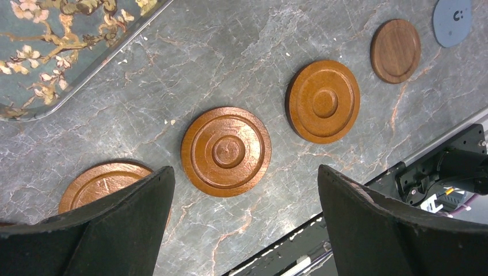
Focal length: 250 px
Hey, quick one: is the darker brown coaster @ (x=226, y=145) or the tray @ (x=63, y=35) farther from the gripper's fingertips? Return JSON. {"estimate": "tray"}
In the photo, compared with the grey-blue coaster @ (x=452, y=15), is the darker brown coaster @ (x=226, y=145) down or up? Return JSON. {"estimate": "down"}
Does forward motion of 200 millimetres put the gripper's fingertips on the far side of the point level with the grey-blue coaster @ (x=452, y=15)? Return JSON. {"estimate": false}
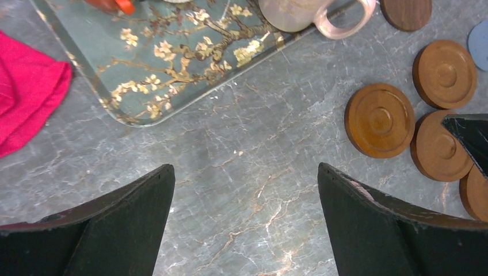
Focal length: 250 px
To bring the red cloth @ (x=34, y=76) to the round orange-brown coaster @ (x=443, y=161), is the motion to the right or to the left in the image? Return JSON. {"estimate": "right"}
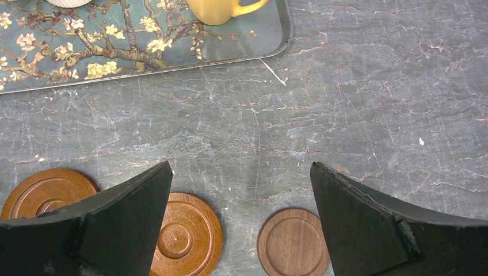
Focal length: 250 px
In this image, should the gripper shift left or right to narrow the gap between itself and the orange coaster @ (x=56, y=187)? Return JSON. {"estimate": "left"}
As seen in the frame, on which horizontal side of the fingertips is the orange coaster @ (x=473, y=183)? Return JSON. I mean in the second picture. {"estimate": "right"}
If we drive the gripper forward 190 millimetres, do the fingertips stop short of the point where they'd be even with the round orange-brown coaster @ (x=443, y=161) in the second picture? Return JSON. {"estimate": false}
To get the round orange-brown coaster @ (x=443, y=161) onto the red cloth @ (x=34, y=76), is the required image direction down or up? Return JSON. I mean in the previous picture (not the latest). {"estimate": "up"}
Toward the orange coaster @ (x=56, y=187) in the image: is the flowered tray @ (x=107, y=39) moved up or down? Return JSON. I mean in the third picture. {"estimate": "down"}
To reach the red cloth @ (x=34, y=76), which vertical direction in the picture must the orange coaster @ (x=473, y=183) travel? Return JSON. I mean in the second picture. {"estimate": "up"}
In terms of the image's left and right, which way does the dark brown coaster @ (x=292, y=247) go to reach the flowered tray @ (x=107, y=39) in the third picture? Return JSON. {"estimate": "left"}
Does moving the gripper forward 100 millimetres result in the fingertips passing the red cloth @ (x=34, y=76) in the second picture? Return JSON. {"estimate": false}
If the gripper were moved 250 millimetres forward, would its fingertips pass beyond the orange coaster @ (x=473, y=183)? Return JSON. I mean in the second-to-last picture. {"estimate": true}
